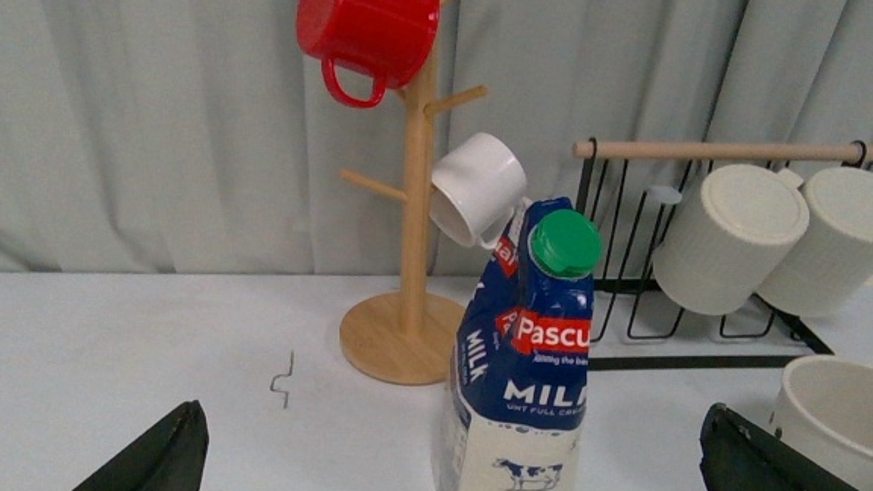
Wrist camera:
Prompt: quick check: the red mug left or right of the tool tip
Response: With respect to the fingers, the red mug is located on the left.

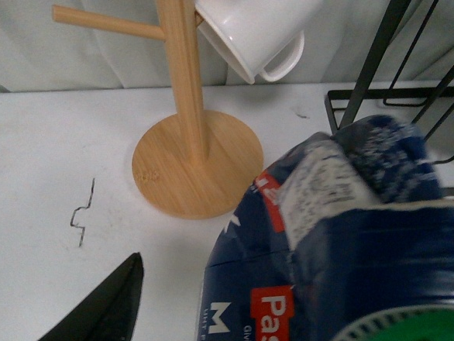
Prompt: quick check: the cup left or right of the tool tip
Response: With respect to the fingers, the cup is located on the right.

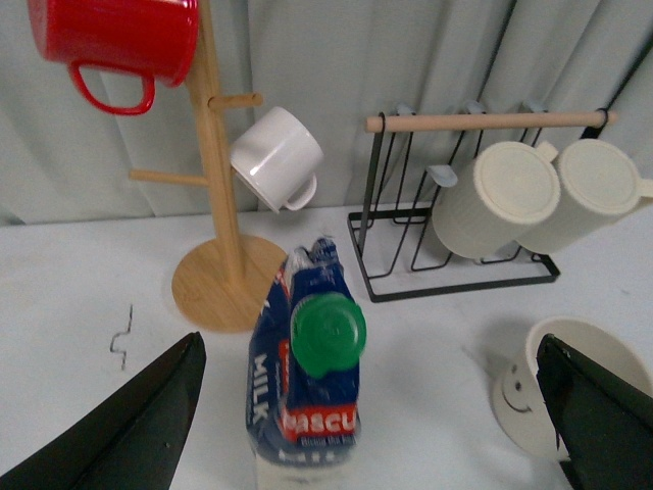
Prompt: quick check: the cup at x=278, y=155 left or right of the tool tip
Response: With respect to the fingers, the cup at x=278, y=155 is located on the left.

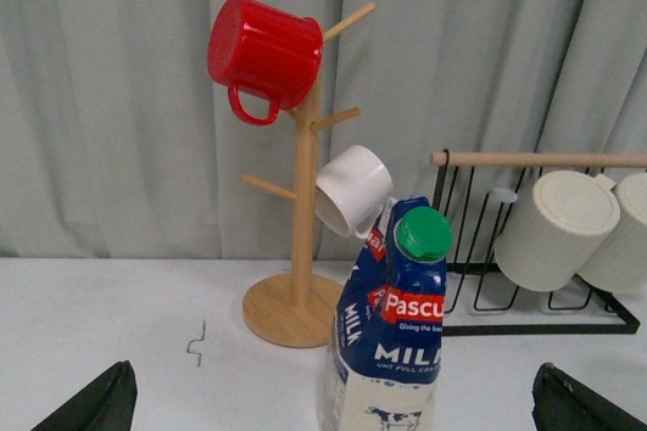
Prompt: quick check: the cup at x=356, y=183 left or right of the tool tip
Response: With respect to the fingers, the cup at x=356, y=183 is located on the right.

